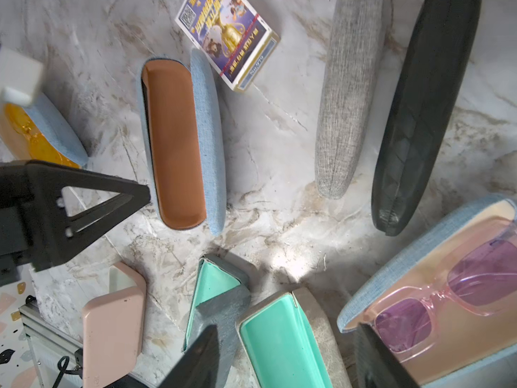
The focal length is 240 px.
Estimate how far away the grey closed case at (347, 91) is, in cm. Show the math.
Physical size ≈ 3.3 cm
Endpoints: (322, 87), (373, 96)
Apparent size = √((373 - 322)² + (96 - 87)²) = 52 px
Depth = focal length · physical size / apparent size = 240 · 3.3 / 52 = 15.2 cm
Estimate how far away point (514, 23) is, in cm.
16.2
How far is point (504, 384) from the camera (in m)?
0.21
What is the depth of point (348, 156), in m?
0.16
